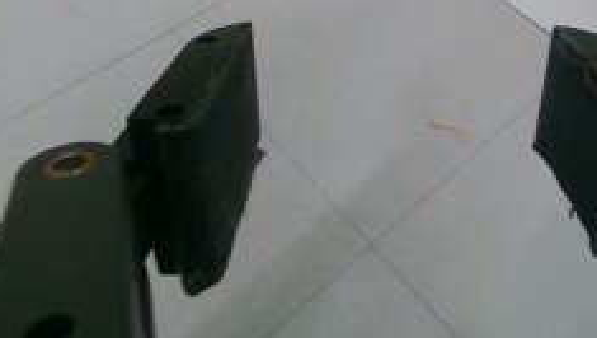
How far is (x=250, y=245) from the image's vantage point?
142 mm

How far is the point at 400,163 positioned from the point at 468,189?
0.065ft

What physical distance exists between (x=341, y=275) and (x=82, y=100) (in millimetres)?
89

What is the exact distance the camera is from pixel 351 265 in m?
0.139

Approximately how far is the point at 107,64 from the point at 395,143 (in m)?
0.088

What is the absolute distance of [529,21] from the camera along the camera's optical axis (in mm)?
172

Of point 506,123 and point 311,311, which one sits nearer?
point 311,311

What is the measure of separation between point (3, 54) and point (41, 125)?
31mm

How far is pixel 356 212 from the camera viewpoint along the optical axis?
0.476 ft

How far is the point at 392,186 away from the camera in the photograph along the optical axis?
0.148 meters

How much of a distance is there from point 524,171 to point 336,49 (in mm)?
67

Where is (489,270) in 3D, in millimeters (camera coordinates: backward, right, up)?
(-136, 48, -25)

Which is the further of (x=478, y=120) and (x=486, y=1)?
(x=486, y=1)

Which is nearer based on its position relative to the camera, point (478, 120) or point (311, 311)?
point (311, 311)

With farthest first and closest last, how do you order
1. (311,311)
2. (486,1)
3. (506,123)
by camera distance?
(486,1), (506,123), (311,311)

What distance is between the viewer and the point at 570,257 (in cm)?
13.7

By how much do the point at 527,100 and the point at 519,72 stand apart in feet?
0.034

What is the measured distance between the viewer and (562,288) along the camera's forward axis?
0.437 feet

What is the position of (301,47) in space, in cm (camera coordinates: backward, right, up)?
(-17.0, 0.1, 3.8)

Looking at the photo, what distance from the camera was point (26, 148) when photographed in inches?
6.20

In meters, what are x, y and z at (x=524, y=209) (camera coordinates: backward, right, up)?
(-0.143, 0.061, -0.011)

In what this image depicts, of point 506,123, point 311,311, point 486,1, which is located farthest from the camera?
point 486,1

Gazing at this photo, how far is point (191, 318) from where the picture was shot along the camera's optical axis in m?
0.135
